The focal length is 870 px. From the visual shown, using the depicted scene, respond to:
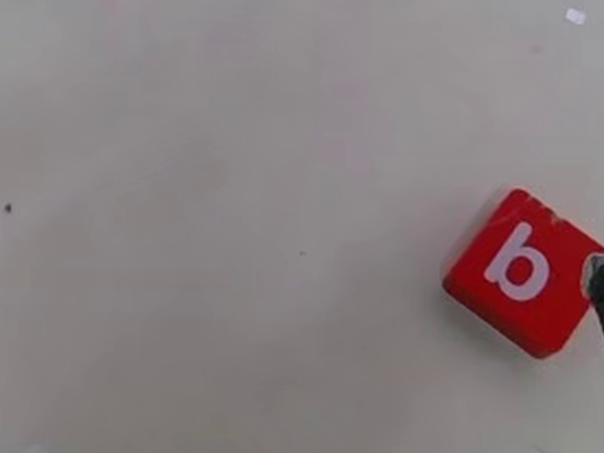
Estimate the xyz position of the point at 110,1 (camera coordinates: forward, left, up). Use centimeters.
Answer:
(22.7, 5.1, 6.0)

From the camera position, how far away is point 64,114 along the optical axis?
0.21 m

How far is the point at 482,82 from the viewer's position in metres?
0.23

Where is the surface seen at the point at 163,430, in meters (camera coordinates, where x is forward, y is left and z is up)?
(0.190, 0.031, -0.046)

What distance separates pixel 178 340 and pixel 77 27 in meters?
0.09

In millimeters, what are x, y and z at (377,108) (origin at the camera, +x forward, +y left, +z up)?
(228, -19, 31)

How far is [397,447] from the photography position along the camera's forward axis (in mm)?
196

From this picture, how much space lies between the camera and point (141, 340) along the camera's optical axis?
7.73 inches

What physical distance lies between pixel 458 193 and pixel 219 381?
0.252 feet

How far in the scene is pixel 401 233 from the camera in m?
0.22

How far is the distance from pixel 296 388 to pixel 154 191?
58 millimetres

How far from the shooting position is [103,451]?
0.19m

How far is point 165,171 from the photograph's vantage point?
20.9 cm

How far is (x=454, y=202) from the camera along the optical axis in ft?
0.72

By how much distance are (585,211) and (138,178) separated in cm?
11.2

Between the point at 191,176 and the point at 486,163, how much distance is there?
7.6 centimetres

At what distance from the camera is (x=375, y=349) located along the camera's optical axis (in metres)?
0.20

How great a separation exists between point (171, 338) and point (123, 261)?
21 mm
